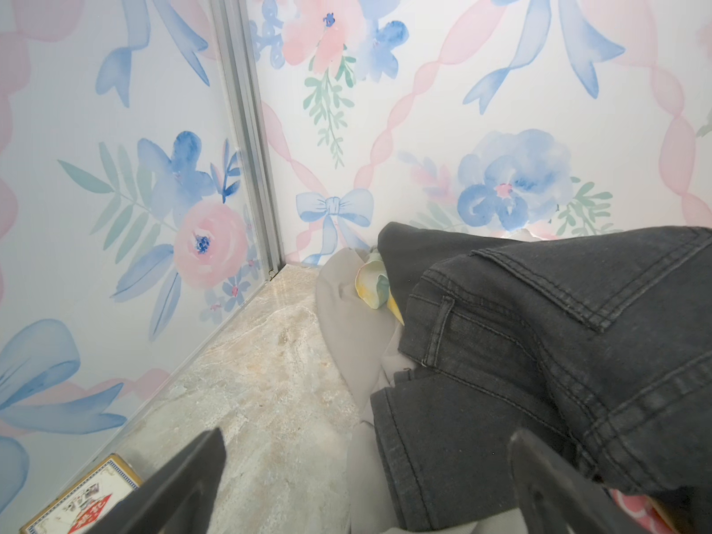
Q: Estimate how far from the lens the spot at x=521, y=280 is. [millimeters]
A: 197 mm
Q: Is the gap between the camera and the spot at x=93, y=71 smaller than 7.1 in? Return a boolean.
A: false
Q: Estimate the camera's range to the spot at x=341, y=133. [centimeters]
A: 46.6 cm
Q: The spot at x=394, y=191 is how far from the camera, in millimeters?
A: 479 mm
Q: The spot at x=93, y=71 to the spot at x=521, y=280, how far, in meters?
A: 0.404 m
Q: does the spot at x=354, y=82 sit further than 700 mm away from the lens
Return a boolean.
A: false
